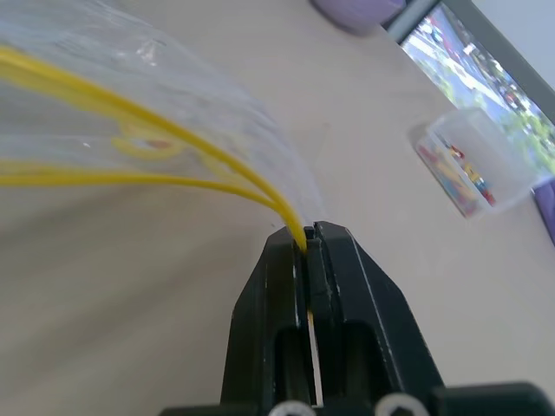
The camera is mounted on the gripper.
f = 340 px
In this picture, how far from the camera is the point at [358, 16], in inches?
13.7 in.
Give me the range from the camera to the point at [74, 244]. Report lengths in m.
0.102 m.
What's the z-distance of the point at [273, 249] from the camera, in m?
0.080 m.
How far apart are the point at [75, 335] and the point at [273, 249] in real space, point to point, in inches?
2.4 in.
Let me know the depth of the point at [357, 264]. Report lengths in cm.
7.2 cm.
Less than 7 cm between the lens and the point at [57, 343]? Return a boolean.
False
